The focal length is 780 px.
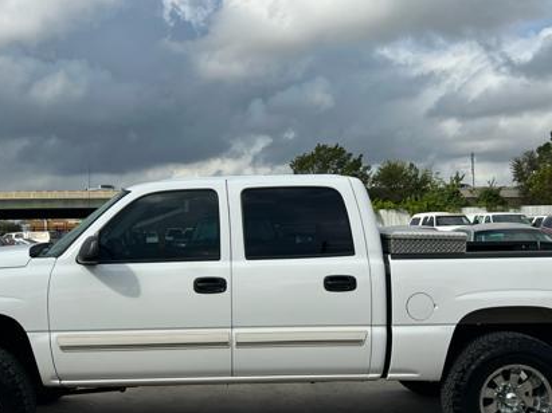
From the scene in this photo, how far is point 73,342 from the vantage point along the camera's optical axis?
16.7 feet

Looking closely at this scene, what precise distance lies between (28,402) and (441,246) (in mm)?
2958

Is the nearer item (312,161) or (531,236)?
(531,236)

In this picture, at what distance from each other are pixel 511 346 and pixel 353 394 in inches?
90.5

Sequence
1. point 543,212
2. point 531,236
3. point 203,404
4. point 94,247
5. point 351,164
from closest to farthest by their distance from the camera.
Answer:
point 94,247, point 203,404, point 531,236, point 543,212, point 351,164

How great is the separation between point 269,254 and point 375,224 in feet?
2.53

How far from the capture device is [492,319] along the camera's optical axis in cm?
539

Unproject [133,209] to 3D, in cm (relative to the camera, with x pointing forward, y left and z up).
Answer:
(531, 97, -2)

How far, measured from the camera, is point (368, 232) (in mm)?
5358

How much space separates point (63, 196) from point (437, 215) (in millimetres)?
56901

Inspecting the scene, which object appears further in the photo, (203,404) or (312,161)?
(312,161)

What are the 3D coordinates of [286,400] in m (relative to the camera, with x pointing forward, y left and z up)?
(7.05, -0.10, -1.75)

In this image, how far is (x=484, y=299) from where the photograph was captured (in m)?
5.27

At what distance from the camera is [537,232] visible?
52.3 ft

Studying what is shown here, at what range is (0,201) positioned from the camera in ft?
259

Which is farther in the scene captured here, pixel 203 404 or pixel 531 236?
pixel 531 236

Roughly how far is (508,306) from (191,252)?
7.09ft

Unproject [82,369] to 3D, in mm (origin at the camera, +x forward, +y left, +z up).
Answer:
(5130, 1280, -1080)

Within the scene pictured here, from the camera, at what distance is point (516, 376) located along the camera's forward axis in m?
5.37

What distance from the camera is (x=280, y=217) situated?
5.40 metres

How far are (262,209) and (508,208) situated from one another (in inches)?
1791

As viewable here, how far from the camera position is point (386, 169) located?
71191mm

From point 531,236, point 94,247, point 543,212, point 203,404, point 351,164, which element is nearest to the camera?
point 94,247
